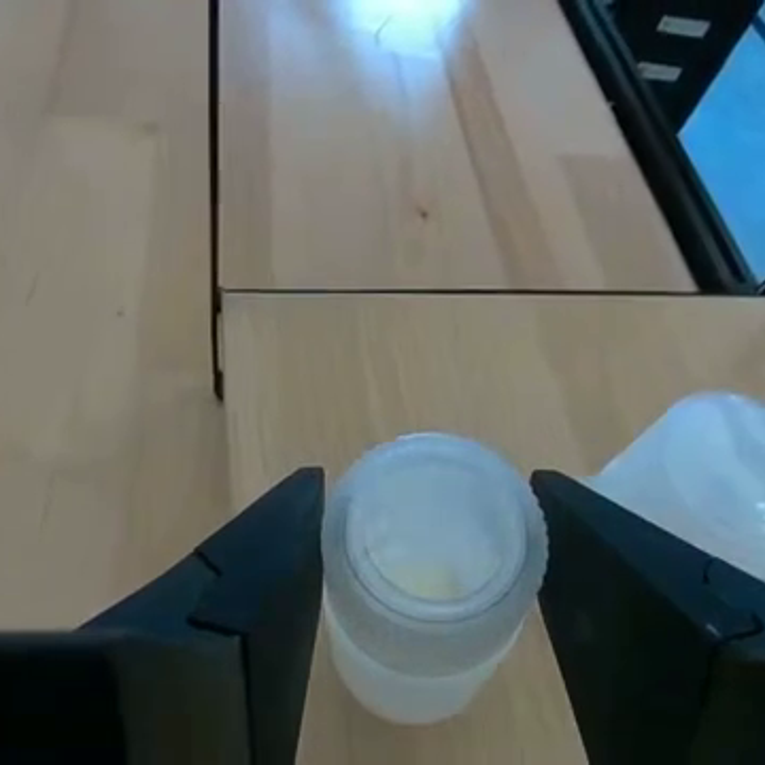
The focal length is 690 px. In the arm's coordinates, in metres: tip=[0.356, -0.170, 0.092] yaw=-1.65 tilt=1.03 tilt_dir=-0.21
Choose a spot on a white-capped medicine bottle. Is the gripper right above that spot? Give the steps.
White-capped medicine bottle: at (423, 564)
Going straight down, the gripper lands at: (431, 508)
Gap right in the image ≈ -0.004 m
Gap up in the image ≈ -0.012 m
Image right, in the arm's axes = (cos(yaw), sin(yaw)) = (cos(-1.65), sin(-1.65)) = (-0.079, -0.997)
Image up, in the arm's axes = (-sin(yaw), cos(yaw)) = (0.997, -0.079)
Move = gap right × image right + gap up × image up = -0.004 × (-0.079, -0.997) + (-0.012) × (0.997, -0.079) = (-0.012, 0.005) m
Goal = tip + move = (0.356, -0.170) + (-0.012, 0.005) = (0.344, -0.165) m
Distance to move = √((-0.012)² + 0.005²) = 0.013 m
Lined up (within 0.02 m)? 0.013 < 0.02, so yes
